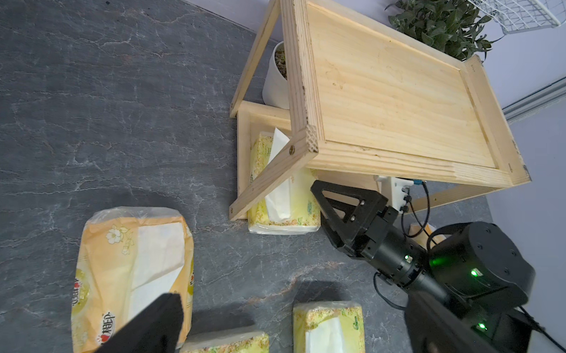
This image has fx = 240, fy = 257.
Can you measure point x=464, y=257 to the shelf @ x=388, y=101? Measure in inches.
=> Around 6.1 in
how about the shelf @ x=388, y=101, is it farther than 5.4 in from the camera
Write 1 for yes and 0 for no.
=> 1
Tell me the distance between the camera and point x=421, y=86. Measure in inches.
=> Around 10.8 in
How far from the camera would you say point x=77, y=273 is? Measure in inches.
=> Around 9.4 in
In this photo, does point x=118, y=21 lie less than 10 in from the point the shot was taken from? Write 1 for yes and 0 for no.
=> 0
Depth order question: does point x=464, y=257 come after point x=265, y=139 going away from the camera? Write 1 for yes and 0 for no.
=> 0
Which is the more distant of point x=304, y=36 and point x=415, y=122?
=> Point x=415, y=122
